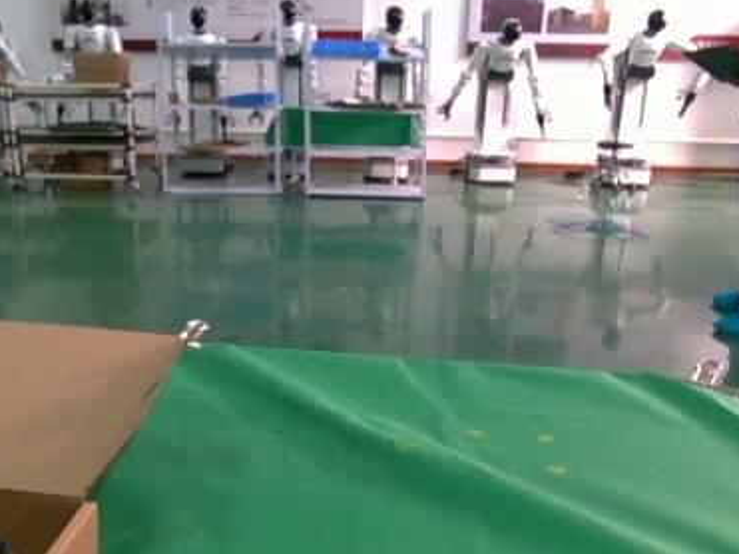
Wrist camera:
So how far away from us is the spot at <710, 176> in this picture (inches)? 230.3 inches
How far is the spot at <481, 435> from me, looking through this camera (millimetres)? 669 millimetres
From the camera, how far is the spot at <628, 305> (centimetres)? 350.6 centimetres
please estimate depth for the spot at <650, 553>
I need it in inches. 20.3 inches
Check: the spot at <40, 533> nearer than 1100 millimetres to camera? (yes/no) Yes
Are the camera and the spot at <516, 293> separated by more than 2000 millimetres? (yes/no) Yes
